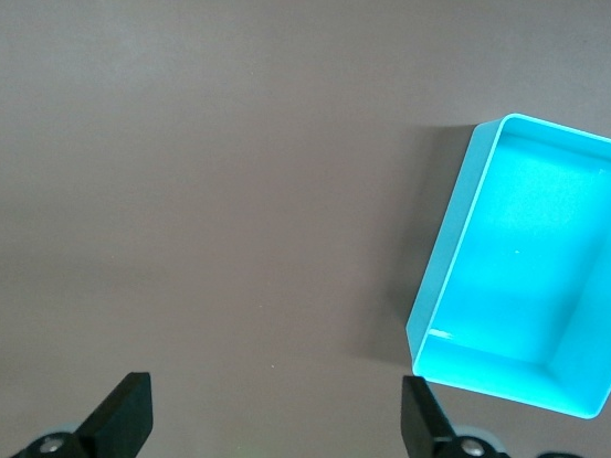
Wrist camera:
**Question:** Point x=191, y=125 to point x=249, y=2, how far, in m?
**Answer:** 0.163

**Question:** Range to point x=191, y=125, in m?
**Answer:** 0.544

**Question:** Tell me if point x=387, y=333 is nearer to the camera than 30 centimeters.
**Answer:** No.

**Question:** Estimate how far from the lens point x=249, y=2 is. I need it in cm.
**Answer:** 50.9

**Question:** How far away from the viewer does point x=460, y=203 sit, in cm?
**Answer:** 48.6

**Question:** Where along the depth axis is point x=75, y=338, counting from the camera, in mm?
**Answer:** 620

